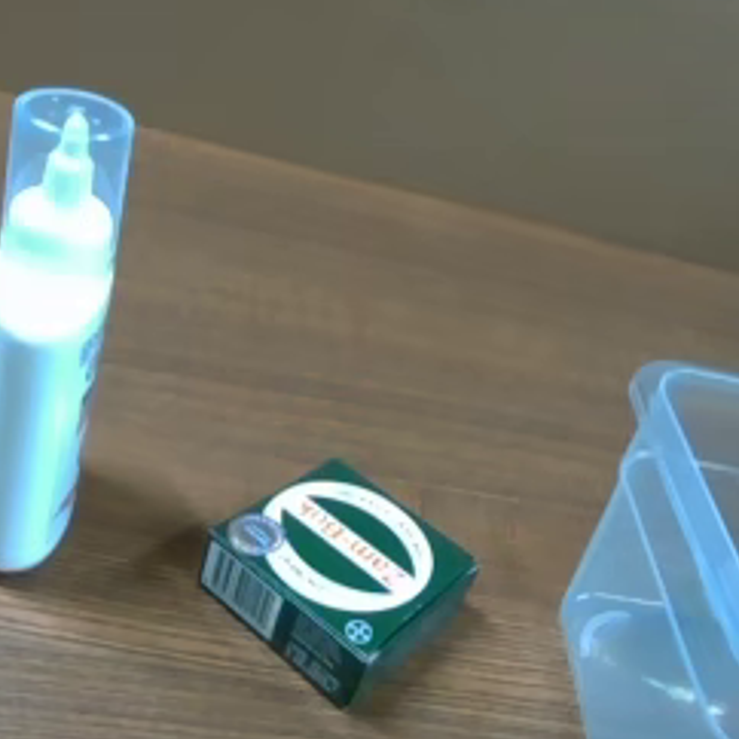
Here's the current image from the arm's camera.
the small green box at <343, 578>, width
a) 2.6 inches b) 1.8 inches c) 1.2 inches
a
